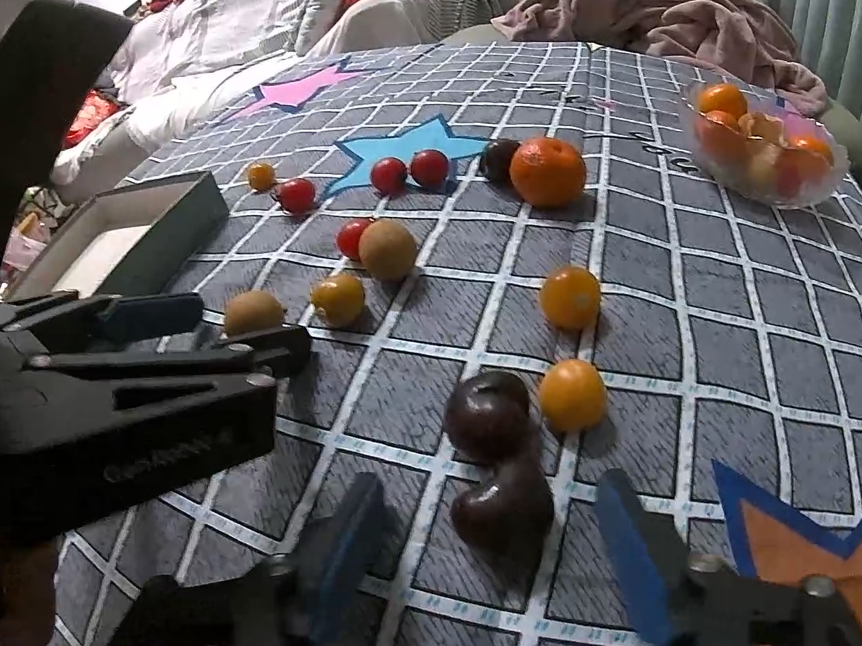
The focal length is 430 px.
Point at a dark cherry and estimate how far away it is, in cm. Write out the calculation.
Location: (489, 407)
Edge pixels: (487, 372), (487, 461)
Apparent span = 461 - 372 = 89 px
Real span ~ 2.6 cm
Depth = focal length * real span / apparent span = 430 * 2.6 / 89 = 12.6 cm
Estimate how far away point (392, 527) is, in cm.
11.9
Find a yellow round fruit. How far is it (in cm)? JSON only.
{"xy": [338, 298], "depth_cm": 15.4}
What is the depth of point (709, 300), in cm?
16.7
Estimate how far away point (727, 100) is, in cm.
21.3
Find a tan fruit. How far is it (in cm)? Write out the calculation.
Location: (388, 248)
Edge pixels: (367, 271), (408, 230)
Apparent span = sqrt((408 - 367)**2 + (271 - 230)**2) = 58 px
Real span ~ 2.4 cm
Depth = focal length * real span / apparent span = 430 * 2.4 / 58 = 17.8 cm
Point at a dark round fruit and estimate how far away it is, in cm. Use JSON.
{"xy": [500, 151], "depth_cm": 20.7}
